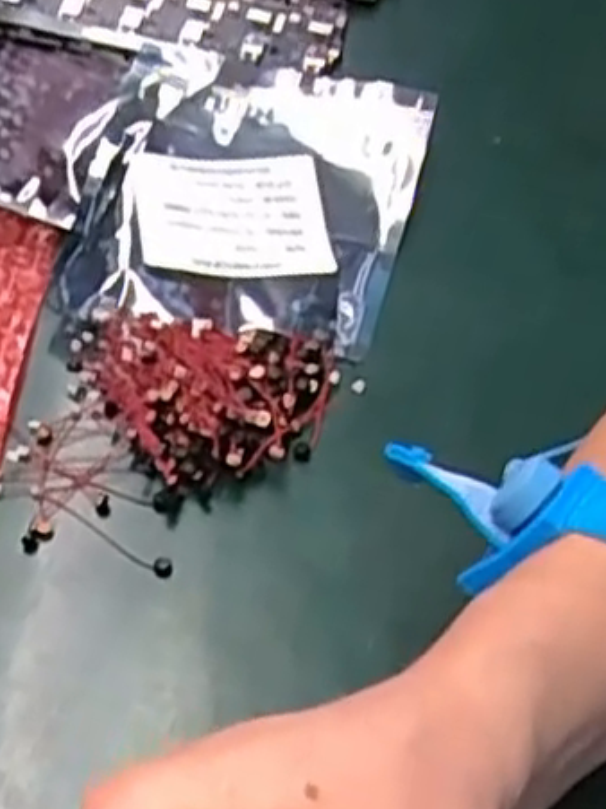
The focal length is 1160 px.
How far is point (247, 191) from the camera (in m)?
0.349
